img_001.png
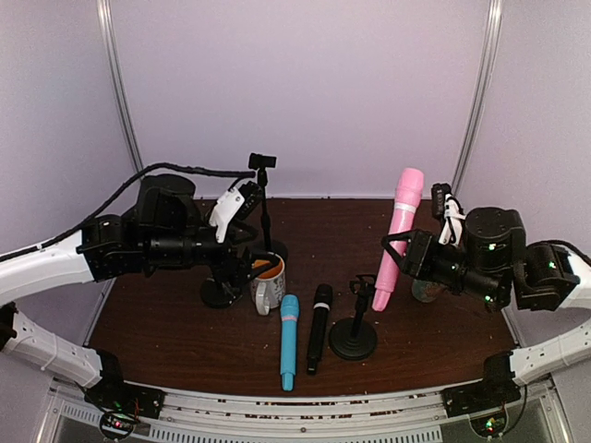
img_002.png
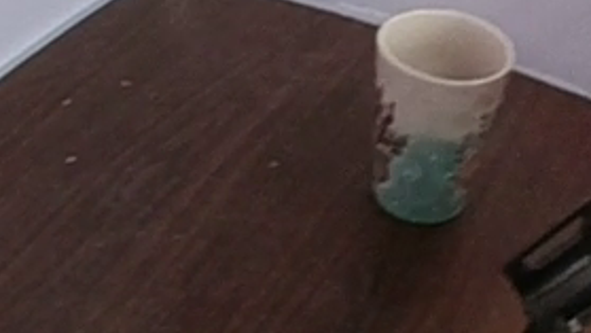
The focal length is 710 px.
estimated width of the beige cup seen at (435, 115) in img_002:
0.079 m
